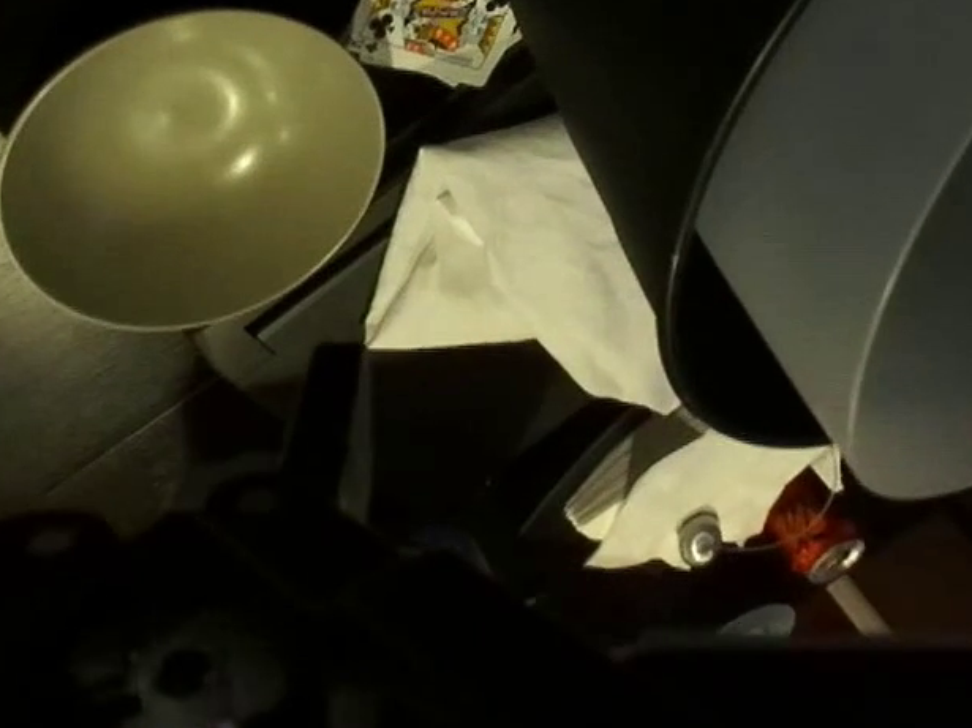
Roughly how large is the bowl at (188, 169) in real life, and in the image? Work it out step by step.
Actual span ≈ 16.6 cm
Edges: (7, 243), (376, 96)
Span in the image = sqrt((376 - 7)^2 + (243 - 96)^2) = 397 px
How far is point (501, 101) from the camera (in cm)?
60.8
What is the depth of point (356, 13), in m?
0.538
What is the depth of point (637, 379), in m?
0.686
